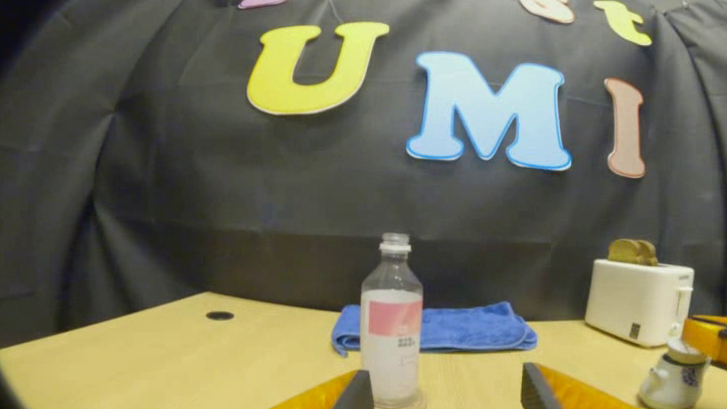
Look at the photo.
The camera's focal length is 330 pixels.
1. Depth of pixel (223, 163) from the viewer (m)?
0.745
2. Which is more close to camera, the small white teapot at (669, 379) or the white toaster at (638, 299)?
small white teapot
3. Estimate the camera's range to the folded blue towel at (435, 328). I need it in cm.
52.5
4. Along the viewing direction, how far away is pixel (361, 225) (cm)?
68.7
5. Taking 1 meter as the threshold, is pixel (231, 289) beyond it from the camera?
no
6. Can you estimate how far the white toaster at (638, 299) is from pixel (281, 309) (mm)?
746
